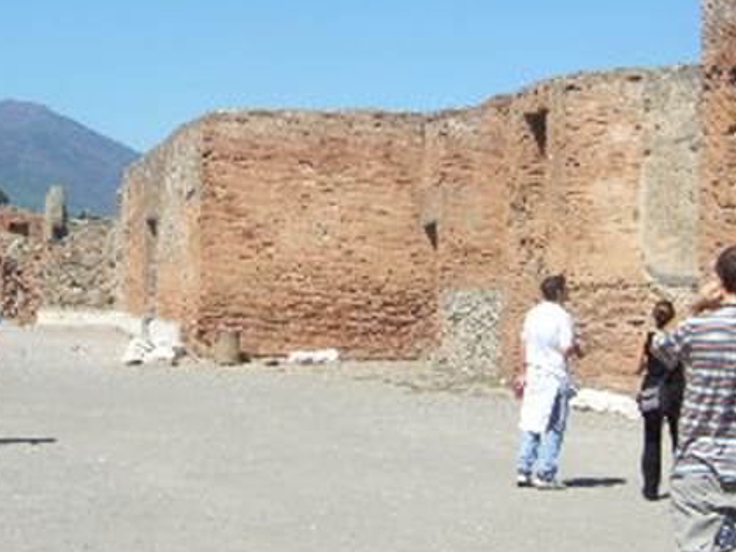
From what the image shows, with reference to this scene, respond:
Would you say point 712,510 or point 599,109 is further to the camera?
point 599,109

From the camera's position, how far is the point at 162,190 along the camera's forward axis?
120 ft

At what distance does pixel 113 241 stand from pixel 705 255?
29790mm

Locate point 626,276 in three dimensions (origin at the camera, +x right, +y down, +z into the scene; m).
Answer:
(3.36, 0.00, 22.67)

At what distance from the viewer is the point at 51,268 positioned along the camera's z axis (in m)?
49.7

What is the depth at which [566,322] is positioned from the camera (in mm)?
13352

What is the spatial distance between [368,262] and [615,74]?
27.9 feet

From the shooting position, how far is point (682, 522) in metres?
6.67

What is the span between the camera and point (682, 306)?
72.5 ft

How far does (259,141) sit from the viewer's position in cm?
3052

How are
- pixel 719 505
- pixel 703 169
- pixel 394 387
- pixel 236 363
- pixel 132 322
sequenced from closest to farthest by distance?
pixel 719 505 → pixel 703 169 → pixel 394 387 → pixel 236 363 → pixel 132 322

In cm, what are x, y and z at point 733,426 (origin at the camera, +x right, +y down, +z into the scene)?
(138, 56, 662)

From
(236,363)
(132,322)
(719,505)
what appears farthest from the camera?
(132,322)

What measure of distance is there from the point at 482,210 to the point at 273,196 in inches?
164

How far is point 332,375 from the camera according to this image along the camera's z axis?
27286 millimetres

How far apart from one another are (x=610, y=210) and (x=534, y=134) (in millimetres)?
3261

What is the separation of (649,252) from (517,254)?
3.60 meters

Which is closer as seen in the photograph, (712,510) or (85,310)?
(712,510)

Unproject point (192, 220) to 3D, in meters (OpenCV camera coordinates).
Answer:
(-3.20, -1.01, 31.20)

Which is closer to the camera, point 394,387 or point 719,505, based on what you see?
point 719,505

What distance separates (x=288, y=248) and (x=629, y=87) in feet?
30.0

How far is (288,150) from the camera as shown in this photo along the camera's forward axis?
1203 inches

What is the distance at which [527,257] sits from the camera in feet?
82.7
